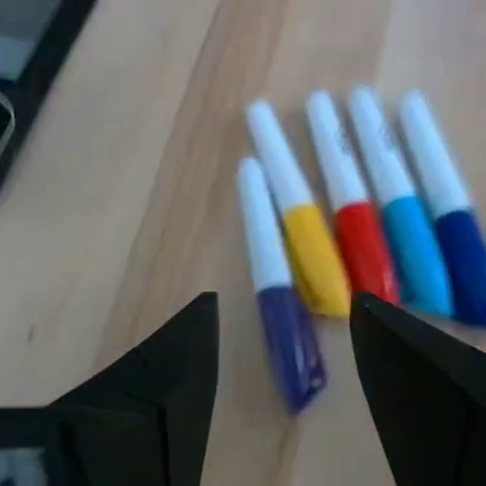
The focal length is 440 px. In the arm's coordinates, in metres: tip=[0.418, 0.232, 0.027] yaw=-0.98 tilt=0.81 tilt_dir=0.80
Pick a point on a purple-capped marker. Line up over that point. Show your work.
Purple-capped marker: pixel (290, 338)
Going straight down, the gripper lands at: (302, 335)
Offset right in the picture ≈ -0.003 m
Offset up in the picture ≈ -0.001 m
Picture right, in the arm's axes = (cos(yaw), sin(yaw)) = (cos(-0.98), sin(-0.98)) = (0.557, -0.830)
Picture up, in the arm's axes = (-sin(yaw), cos(yaw)) = (0.830, 0.557)
Move = offset right × picture right + offset up × picture up = -0.003 × (0.557, -0.830) + (-0.001) × (0.830, 0.557) = (-0.003, 0.002) m
Target = tip + move = (0.418, 0.232) + (-0.003, 0.002) = (0.415, 0.234) m
Distance to move = √((-0.003)² + 0.002²) = 0.004 m
Lined up to begin with (within 0.02 m)? 0.004 < 0.02, so yes
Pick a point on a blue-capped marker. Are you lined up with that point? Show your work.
Blue-capped marker: pixel (477, 294)
Going straight down, the gripper lands at: (302, 335)
Offset right in the picture ≈ 0.051 m
Offset up in the picture ≈ 0.010 m
Picture right, in the arm's axes = (cos(yaw), sin(yaw)) = (cos(-0.98), sin(-0.98)) = (0.557, -0.830)
Picture up, in the arm's axes = (-sin(yaw), cos(yaw)) = (0.830, 0.557)
Move = offset right × picture right + offset up × picture up = 0.051 × (0.557, -0.830) + 0.010 × (0.830, 0.557) = (0.037, -0.037) m
Target = tip + move = (0.418, 0.232) + (0.037, -0.037) = (0.455, 0.195) m
Distance to move = √(0.037² + (-0.037)²) = 0.052 m
Lined up (within 0.02 m)? 0.052 ≥ 0.02, so no
